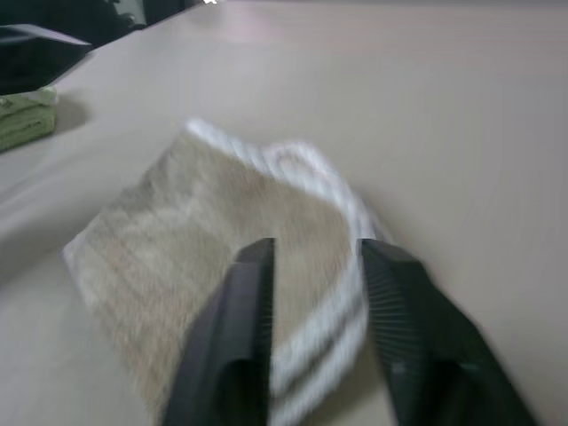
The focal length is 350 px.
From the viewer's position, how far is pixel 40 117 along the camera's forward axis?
0.373 metres

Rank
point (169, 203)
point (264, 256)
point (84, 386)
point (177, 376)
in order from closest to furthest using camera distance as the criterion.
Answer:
point (177, 376) < point (264, 256) < point (84, 386) < point (169, 203)

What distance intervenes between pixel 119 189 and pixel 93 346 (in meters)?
0.127

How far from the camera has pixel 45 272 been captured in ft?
0.712

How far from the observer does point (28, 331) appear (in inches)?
7.40

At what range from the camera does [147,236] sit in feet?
0.705

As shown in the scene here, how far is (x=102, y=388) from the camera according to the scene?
15.7 centimetres

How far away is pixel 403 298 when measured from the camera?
7.0 cm

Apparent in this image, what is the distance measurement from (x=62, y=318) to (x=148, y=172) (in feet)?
0.367

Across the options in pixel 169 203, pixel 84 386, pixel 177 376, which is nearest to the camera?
pixel 177 376

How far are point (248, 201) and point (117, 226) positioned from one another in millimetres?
92

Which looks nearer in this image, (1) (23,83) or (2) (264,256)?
(2) (264,256)

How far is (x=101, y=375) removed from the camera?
16.1 centimetres

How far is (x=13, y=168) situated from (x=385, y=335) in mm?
389

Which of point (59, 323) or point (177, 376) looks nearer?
point (177, 376)

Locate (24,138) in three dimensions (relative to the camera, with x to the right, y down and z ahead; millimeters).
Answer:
(-276, -82, 375)

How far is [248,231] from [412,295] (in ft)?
0.401

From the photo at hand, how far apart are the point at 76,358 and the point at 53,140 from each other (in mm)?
282

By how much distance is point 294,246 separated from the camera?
162 millimetres

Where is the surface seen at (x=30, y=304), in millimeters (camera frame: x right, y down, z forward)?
(-145, 53, 201)

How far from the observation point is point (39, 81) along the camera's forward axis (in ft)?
0.581

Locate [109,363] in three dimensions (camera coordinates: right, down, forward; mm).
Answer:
(-80, 71, 164)
